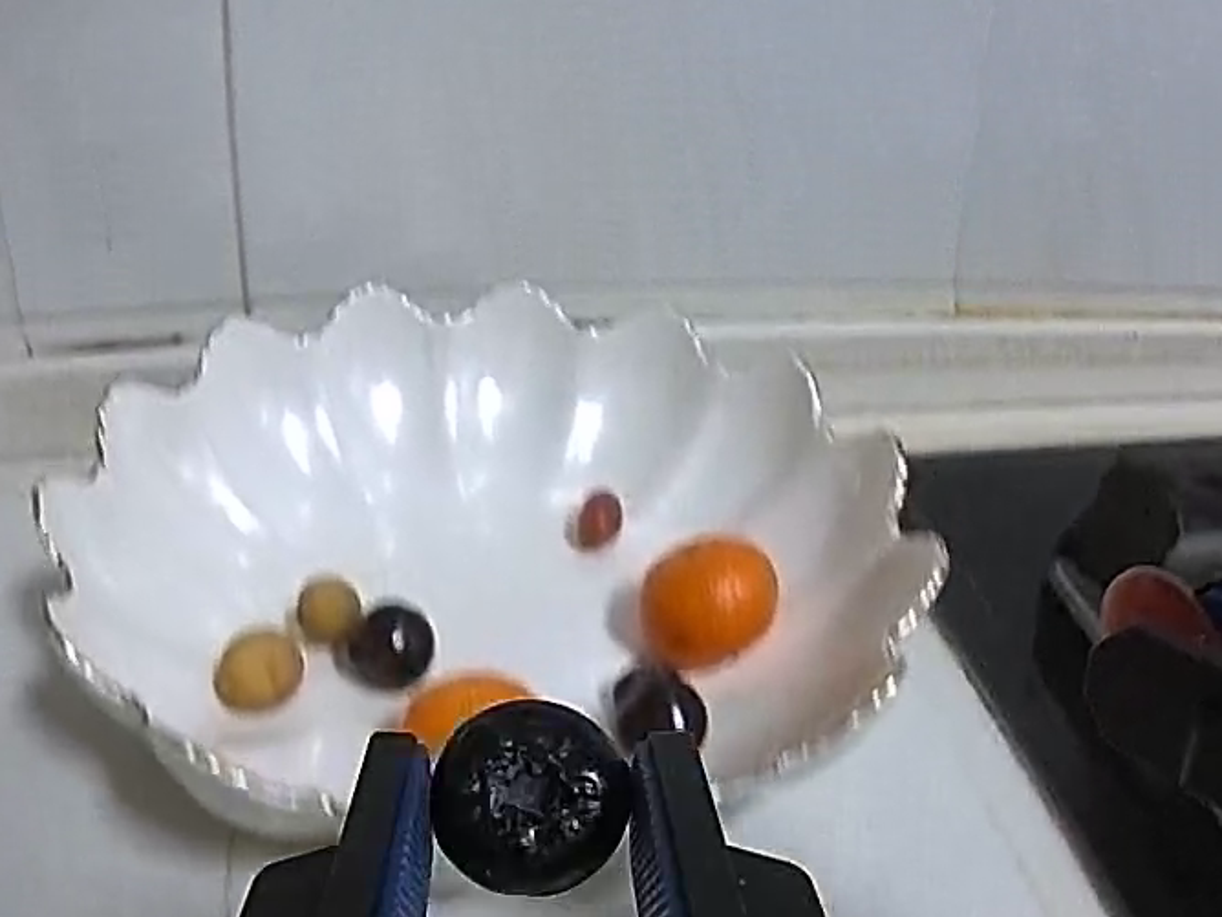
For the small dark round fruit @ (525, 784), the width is 2 cm.
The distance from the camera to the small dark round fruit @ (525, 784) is 12 cm.
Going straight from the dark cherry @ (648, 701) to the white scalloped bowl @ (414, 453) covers 17 cm.
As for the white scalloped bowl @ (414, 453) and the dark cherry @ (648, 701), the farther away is the white scalloped bowl.
